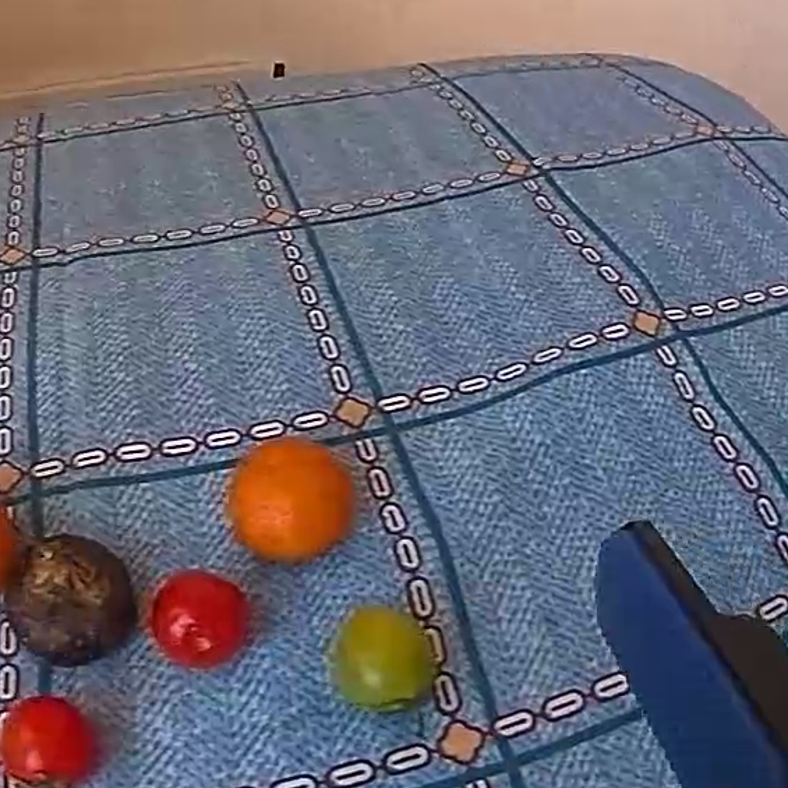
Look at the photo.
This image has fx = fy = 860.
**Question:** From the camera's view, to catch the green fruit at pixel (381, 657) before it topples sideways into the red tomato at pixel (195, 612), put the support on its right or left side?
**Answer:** left

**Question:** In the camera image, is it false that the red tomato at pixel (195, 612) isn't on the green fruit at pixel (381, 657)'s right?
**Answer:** no

